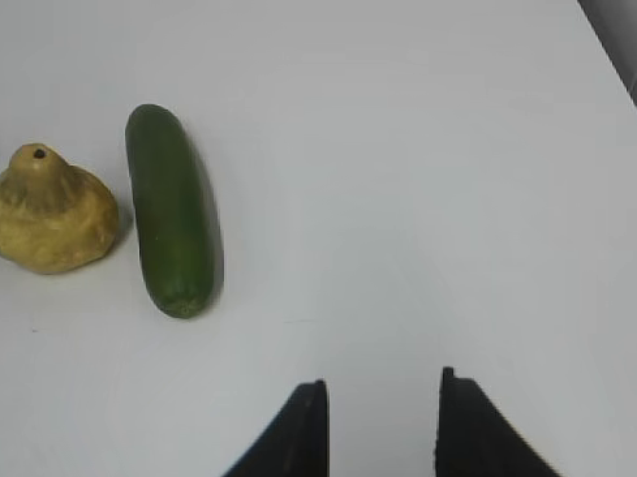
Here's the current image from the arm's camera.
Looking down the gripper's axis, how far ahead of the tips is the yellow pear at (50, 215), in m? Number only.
0.250
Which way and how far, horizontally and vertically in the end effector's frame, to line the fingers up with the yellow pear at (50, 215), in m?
left 0.182; down 0.038
